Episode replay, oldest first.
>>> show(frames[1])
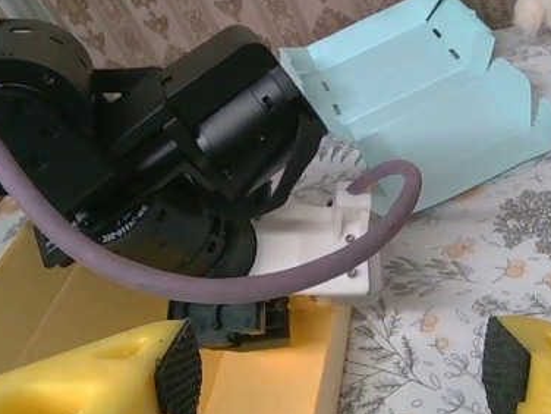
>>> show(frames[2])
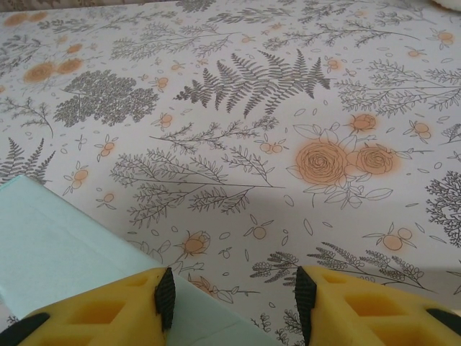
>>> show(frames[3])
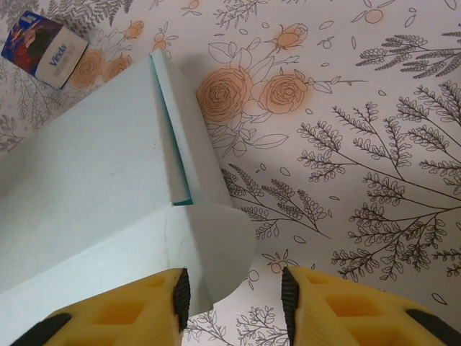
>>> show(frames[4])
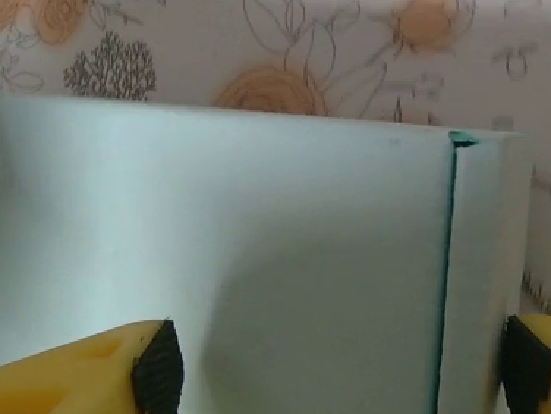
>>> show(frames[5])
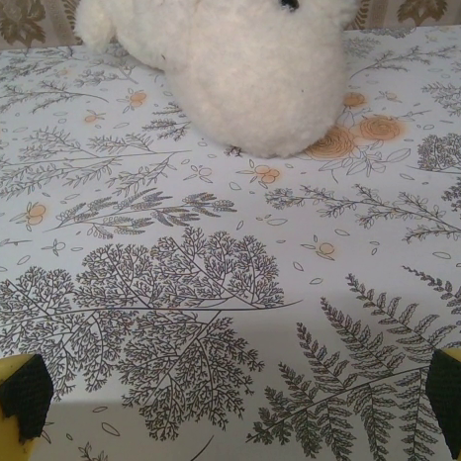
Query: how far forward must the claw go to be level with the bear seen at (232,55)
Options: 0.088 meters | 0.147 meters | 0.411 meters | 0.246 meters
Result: 0.147 meters
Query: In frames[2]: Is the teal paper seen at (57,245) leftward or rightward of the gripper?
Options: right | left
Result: left
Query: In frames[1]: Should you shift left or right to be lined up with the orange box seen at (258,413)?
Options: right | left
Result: left
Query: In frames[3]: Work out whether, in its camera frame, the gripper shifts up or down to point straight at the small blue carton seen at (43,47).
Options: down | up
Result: up
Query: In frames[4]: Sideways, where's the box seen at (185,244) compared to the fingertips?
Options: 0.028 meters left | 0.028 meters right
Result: 0.028 meters left
